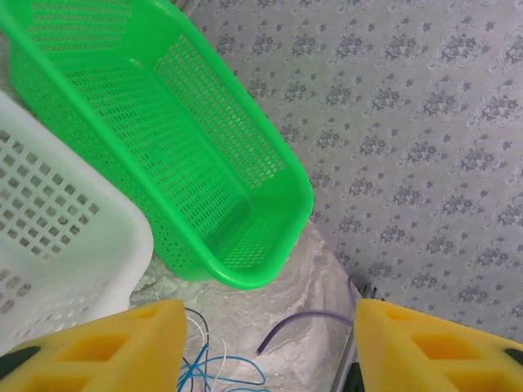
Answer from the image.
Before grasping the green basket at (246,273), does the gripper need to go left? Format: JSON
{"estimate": true}

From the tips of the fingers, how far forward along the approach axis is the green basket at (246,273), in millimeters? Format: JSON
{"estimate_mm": 180}

